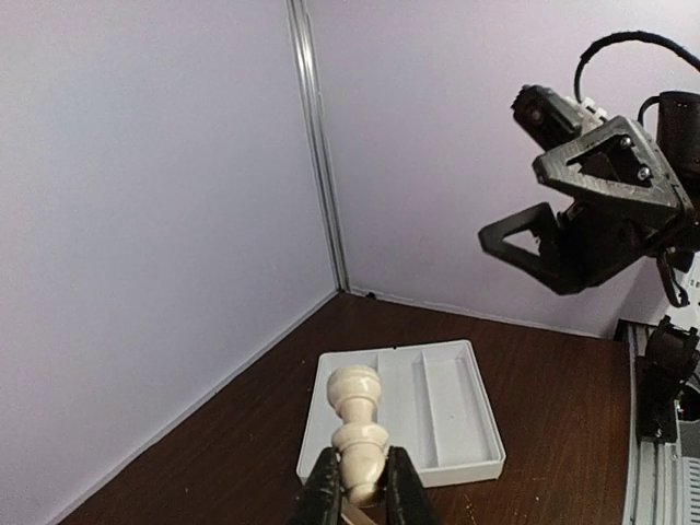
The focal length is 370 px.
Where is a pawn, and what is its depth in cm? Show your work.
Position in the image: (353, 387)
Endpoints: (332, 439), (387, 432)
Apparent size = sqrt((387 - 332)^2 + (439 - 432)^2) = 55 px
True size ≈ 1.4 cm
Distance = focal length * true size / apparent size = 370 * 1.4 / 55 = 9.4 cm
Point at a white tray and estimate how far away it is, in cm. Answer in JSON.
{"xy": [435, 415], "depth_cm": 53.9}
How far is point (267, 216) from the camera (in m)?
0.772
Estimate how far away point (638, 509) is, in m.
0.309
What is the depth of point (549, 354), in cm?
61.6
